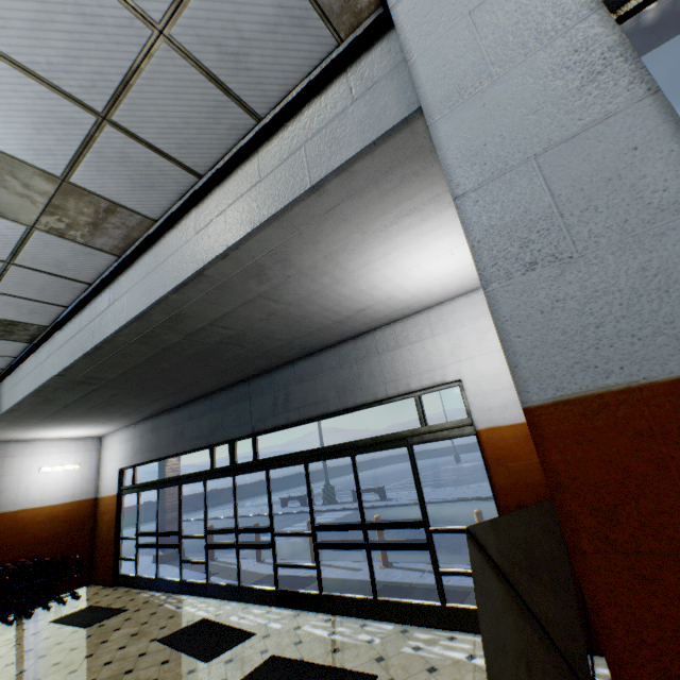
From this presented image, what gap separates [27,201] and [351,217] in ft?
10.6

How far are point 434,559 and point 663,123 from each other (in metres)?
4.85

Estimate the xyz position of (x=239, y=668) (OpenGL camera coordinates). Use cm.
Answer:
(-121, -396, -409)

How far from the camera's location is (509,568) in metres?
2.07

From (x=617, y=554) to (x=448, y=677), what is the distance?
3594 mm

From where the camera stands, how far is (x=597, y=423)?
41.4 inches

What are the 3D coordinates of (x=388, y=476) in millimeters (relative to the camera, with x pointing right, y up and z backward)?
(4648, -13126, -32688)

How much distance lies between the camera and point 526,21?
4.67 feet

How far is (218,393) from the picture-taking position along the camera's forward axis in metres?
7.58

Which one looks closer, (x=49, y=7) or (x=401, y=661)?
(x=49, y=7)

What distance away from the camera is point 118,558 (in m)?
9.04

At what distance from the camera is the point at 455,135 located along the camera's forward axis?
1.53 m

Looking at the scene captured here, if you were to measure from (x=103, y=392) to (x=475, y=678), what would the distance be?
6.85 metres

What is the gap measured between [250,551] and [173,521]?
2.82m

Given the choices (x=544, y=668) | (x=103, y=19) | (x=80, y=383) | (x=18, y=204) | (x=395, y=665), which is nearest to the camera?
(x=544, y=668)

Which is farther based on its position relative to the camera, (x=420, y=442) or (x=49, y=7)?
(x=420, y=442)

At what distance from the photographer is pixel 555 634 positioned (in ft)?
6.91

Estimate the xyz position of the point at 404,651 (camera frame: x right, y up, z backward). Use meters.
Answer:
(0.73, -3.56, -3.88)

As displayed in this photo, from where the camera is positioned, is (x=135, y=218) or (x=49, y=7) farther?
(x=135, y=218)

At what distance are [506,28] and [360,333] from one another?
421 centimetres

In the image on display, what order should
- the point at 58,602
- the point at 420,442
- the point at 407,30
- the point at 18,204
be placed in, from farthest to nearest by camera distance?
1. the point at 58,602
2. the point at 420,442
3. the point at 18,204
4. the point at 407,30

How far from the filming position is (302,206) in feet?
8.52

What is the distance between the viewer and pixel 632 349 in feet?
3.40
